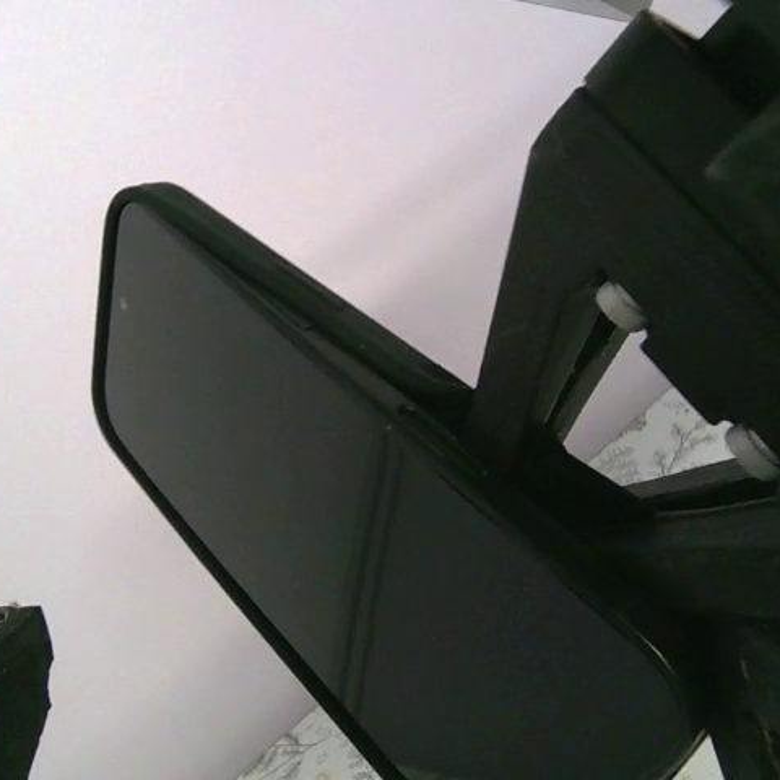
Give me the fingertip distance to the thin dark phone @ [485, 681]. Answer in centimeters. approx 2.7 centimeters
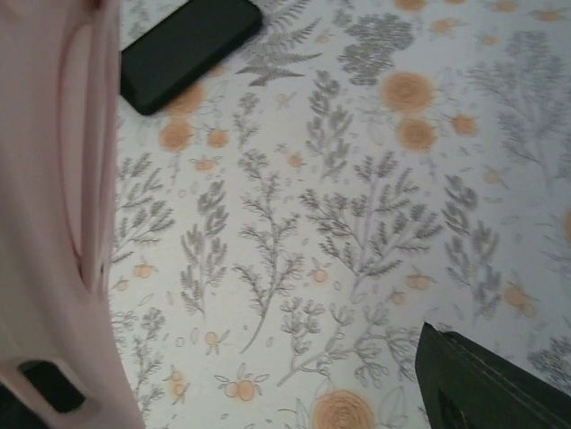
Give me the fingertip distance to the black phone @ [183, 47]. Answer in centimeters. approx 33.7 centimeters
